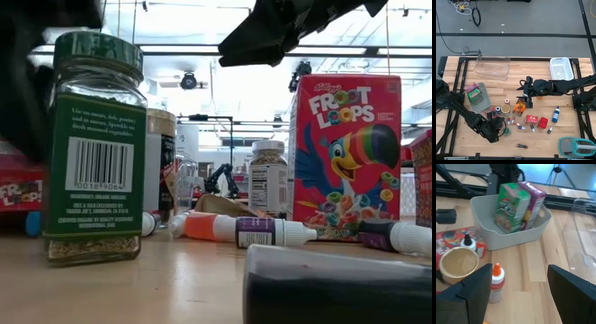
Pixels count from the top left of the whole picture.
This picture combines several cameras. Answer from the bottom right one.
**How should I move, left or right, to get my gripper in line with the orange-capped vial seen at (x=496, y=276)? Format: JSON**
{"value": "left"}

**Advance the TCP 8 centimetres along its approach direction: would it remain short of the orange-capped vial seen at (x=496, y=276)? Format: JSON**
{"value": true}

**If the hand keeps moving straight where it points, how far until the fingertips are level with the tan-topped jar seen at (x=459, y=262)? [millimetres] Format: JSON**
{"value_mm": 107}

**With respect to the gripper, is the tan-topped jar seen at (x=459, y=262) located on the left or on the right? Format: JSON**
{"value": "left"}

